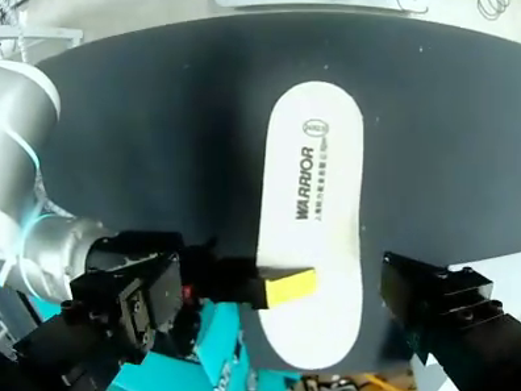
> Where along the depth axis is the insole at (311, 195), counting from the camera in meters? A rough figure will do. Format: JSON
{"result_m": 0.19}
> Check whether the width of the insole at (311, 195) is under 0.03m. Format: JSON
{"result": false}
